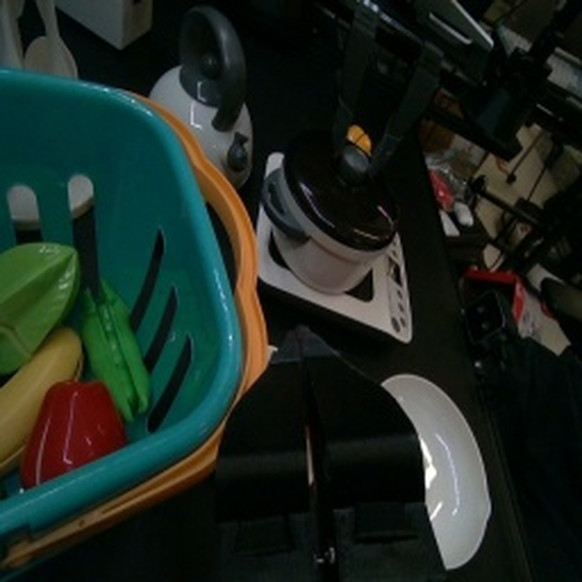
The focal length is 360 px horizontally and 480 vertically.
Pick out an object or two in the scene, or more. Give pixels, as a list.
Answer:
- lid (337, 203)
- white kettle (205, 71)
- teal basket (203, 314)

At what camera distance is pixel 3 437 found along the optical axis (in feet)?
0.666

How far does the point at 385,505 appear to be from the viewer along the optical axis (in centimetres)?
7.2

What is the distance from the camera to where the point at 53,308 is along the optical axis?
233 millimetres
